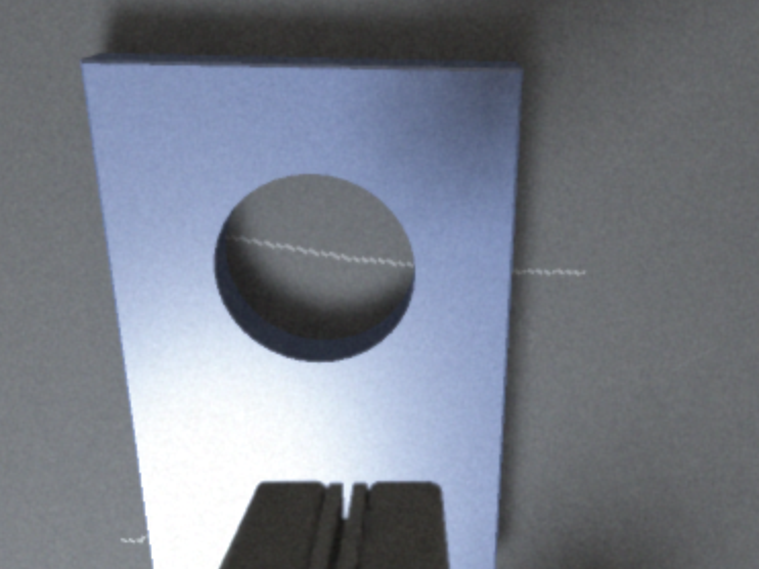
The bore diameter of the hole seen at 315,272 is 3.3cm.
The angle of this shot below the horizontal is 69°.
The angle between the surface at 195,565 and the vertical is 90°.
